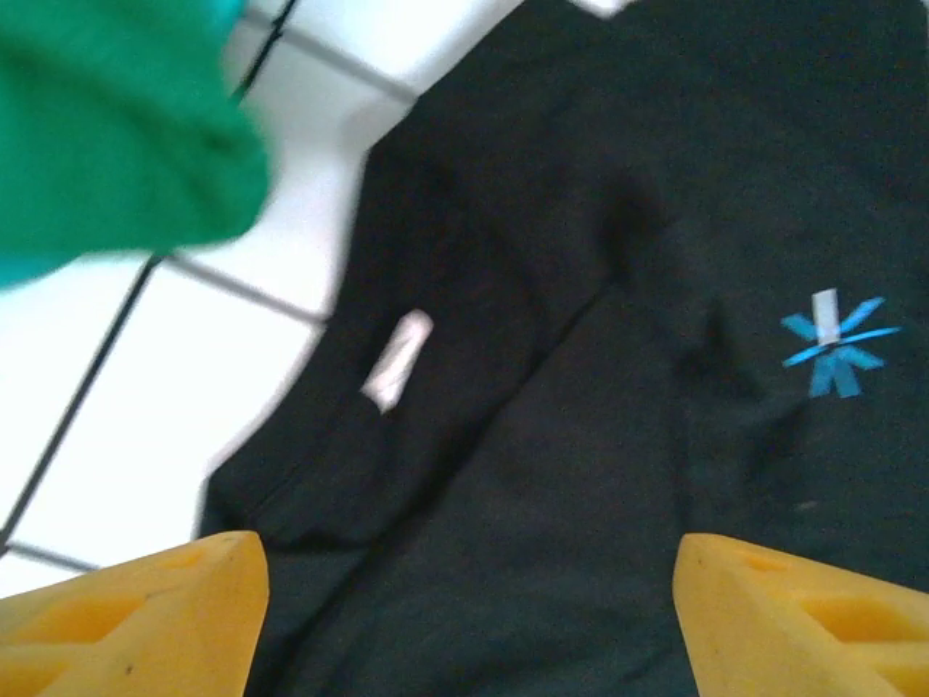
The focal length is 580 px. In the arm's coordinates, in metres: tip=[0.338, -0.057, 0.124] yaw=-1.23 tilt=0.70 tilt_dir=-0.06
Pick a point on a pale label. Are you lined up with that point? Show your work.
Pale label: pixel (395, 360)
Going straight down, the gripper lands at: (364, 504)
Error right in the picture: about 0.010 m
Error up in the picture: about 0.051 m
Picture right, in the arm's axes = (cos(yaw), sin(yaw)) = (cos(-1.23), sin(-1.23)) = (0.334, -0.942)
Picture up, in the arm's axes = (-sin(yaw), cos(yaw)) = (0.942, 0.334)
Move = error right * picture right + error up * picture up = 0.010 * (0.334, -0.942) + 0.051 * (0.942, 0.334) = (0.051, 0.008) m
Target = tip + move = (0.338, -0.057) + (0.051, 0.008) = (0.389, -0.049) m
Length of the move = sqrt(0.051^2 + 0.008^2) = 0.052 m
Lined up (within 0.02 m)? 0.052 >= 0.02, so no
